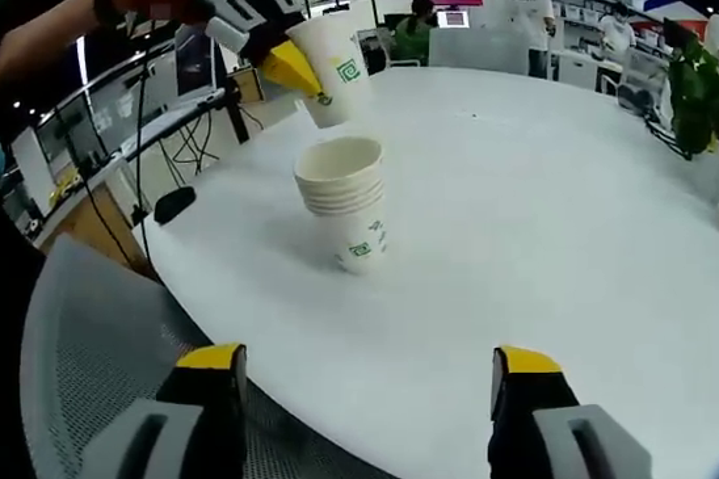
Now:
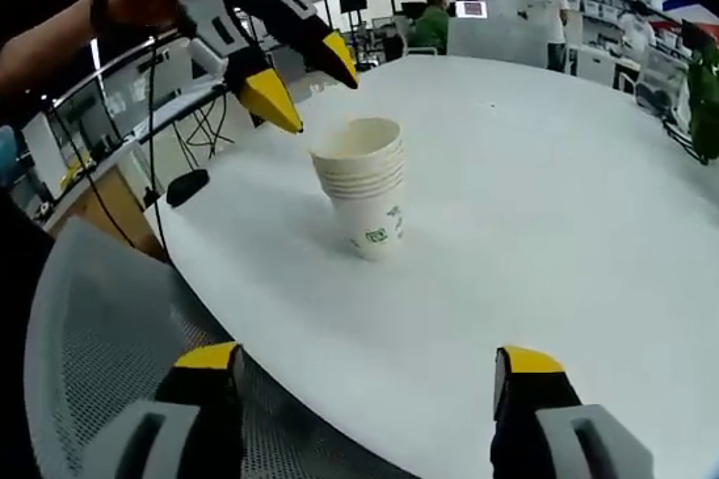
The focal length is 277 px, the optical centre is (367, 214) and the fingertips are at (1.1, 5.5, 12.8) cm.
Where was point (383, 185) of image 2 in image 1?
[364, 200]
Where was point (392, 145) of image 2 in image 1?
[373, 165]
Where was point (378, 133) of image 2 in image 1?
[358, 152]
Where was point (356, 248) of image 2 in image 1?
[340, 263]
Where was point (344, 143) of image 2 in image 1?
[325, 161]
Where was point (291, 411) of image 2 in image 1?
[285, 426]
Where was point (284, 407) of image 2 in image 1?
[278, 422]
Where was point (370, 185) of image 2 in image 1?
[351, 201]
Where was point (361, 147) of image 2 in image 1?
[341, 167]
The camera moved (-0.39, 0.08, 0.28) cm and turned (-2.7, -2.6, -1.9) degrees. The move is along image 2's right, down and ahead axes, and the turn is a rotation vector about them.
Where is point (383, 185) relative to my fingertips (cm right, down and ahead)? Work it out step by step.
Match in image 1: (364, 200)
Lens distortion: small
Without the rotation = (364, 200) rotated by (2.7, 2.6, 1.9) degrees = (377, 187)
Parallax in x = 377 - 383 = -6 px, too small to triangulate
Estimated depth ≈ 20.5 cm
Right of the camera = (x - centre x) · depth / focal length = (383 - 367) · 20.5 / 277 = 1.2 cm
Down from the camera = (y - centre y) · depth / focal length = (185 - 214) · 20.5 / 277 = -2.1 cm
Offset = (right, down, depth) - fingertips = (1.2, -2.1, 20.5) - (1.1, 5.5, 12.8) = (0.1, -7.6, 7.7) cm
Is that point where the fingertips would close? no
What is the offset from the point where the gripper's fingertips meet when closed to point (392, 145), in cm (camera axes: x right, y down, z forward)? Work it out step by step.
Match in image 1: (373, 165)
Lens distortion: small
Without the rotation = (373, 165) rotated by (2.7, 2.6, 1.9) degrees = (388, 152)
Parallax in y = 152 - 145 = 7 px, too small to triangulate
Estimated depth ≈ 19.1 cm
Right of the camera ≈ 1.8 cm
Down from the camera ≈ -4.9 cm
Offset = (right, down, depth) - fingertips = (1.8, -4.9, 19.1) - (1.1, 5.5, 12.8) = (0.7, -10.4, 6.3) cm
Is that point where the fingertips would close? no
